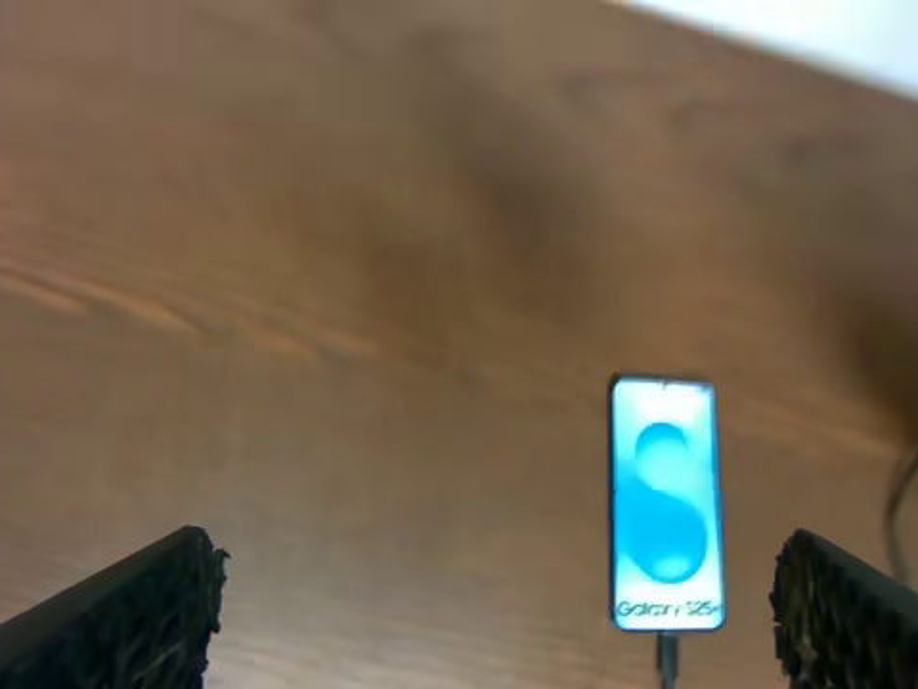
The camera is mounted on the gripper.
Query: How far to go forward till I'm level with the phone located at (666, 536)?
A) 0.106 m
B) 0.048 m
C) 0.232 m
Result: C
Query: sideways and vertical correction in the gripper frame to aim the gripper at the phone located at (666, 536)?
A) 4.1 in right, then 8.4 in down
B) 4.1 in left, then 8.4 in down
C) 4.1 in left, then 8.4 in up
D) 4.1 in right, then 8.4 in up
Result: A
